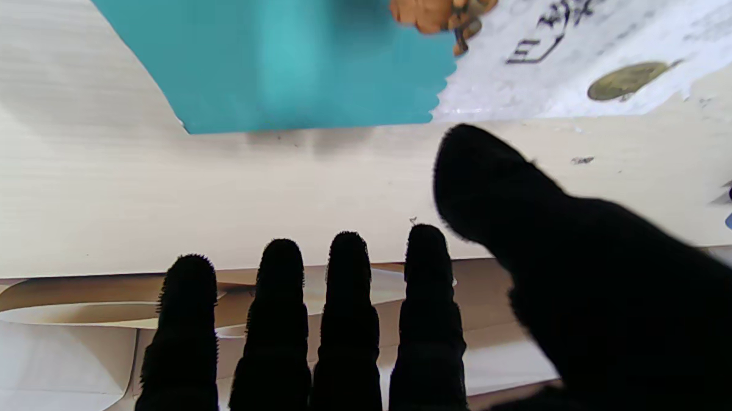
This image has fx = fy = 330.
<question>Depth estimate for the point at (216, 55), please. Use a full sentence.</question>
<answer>From the look of it, the point at (216, 55) is 115 millimetres from the camera.</answer>
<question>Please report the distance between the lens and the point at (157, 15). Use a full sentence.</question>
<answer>The scene depth at the point at (157, 15) is 99 millimetres.</answer>
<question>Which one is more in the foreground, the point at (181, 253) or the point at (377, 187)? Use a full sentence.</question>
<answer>Between the point at (181, 253) and the point at (377, 187), the lens is nearest to the point at (377, 187).</answer>
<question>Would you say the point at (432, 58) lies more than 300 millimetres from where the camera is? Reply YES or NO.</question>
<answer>NO</answer>
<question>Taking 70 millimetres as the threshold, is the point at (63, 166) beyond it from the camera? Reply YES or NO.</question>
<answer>YES</answer>
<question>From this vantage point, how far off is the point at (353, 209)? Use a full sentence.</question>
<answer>In this image, the depth of the point at (353, 209) is roughly 259 millimetres.</answer>
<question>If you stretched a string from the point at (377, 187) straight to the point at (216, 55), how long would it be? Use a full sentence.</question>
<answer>The estimated distance from the point at (216, 55) to the point at (377, 187) is 134 millimetres.</answer>
